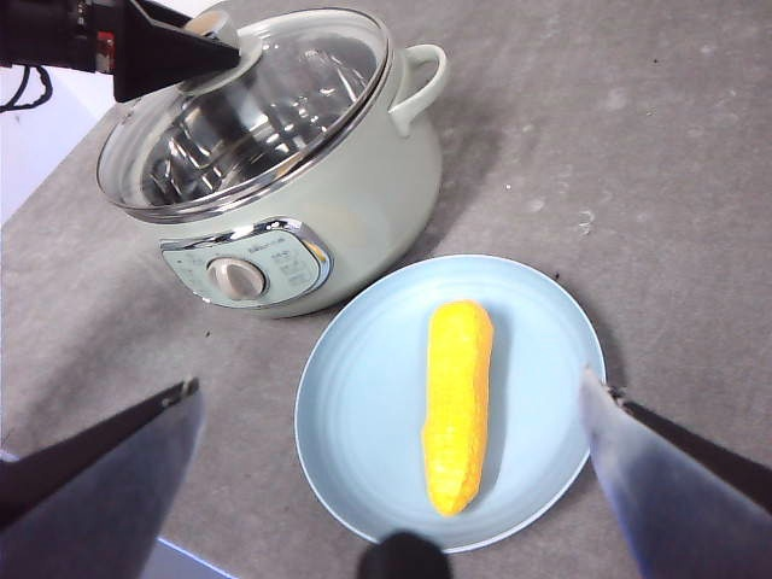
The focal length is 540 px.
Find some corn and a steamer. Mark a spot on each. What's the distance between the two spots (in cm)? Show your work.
Corn: pixel (457, 404), depth ≈ 31.4 cm
Steamer: pixel (327, 205), depth ≈ 35.5 cm
Difference across the image ≈ 14.6 cm
Depth difference = 35.5 - 31.4 = 4.1 cm
Total distance = √(difference across the image² + depth difference²) = √(14.6² + 4.1²) = 15.2 cm
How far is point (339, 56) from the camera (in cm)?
45.9
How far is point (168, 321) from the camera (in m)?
0.510
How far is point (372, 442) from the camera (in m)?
0.355
